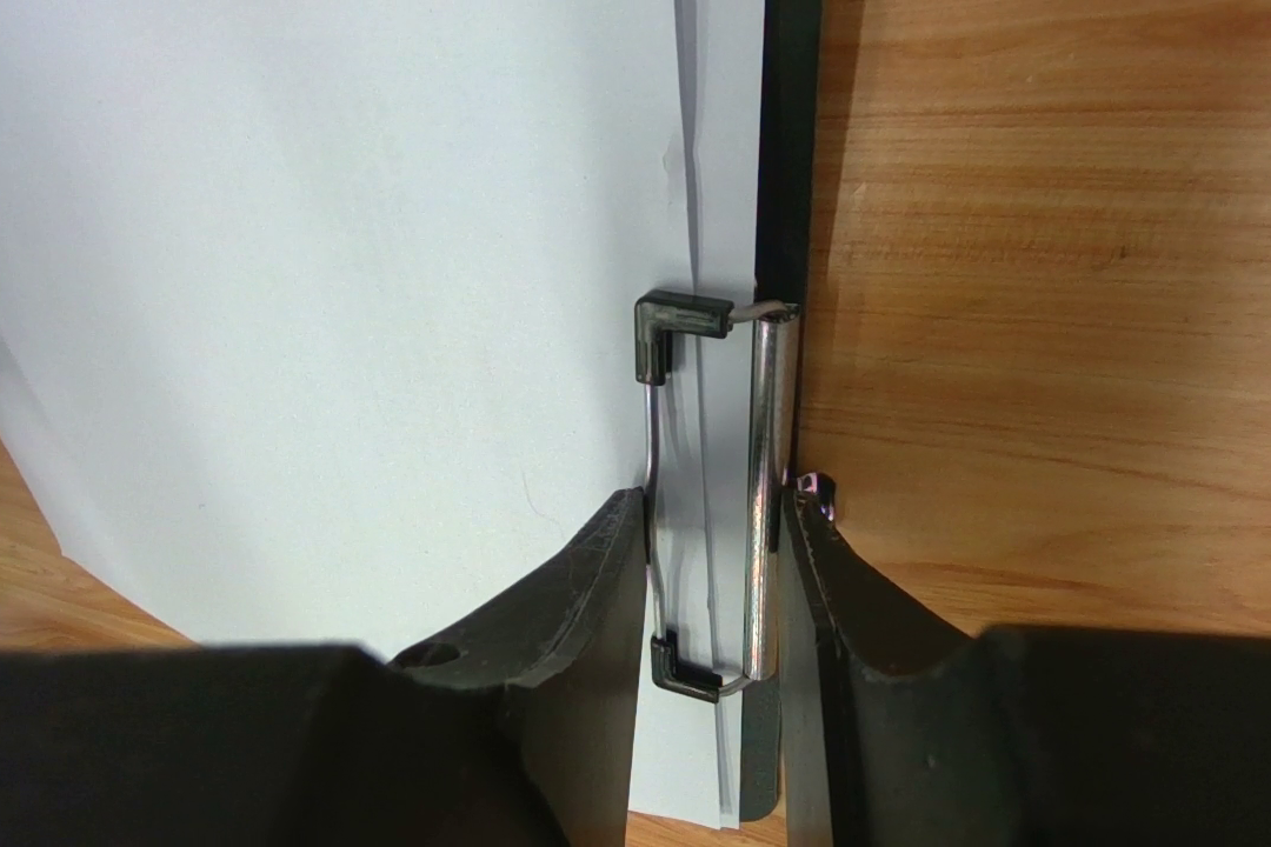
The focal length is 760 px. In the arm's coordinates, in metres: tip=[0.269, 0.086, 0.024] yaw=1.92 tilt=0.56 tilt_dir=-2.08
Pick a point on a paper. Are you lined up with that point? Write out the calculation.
Paper: pixel (318, 266)
Spot straight below the gripper: (712, 497)
Offset right in the picture: about -0.106 m
Offset up in the picture: about 0.036 m
Picture right, in the arm's axes = (cos(yaw), sin(yaw)) = (cos(1.92), sin(1.92)) = (-0.342, 0.940)
Picture up, in the arm's axes = (-sin(yaw), cos(yaw)) = (-0.940, -0.342)
Move = offset right * picture right + offset up * picture up = -0.106 * (-0.342, 0.940) + 0.036 * (-0.940, -0.342) = (0.002, -0.112) m
Goal = tip + move = (0.269, 0.086) + (0.002, -0.112) = (0.271, -0.026) m
Distance to move = sqrt(0.002^2 + (-0.112)^2) = 0.112 m
Lined up (within 0.02 m)? 0.112 >= 0.02, so no
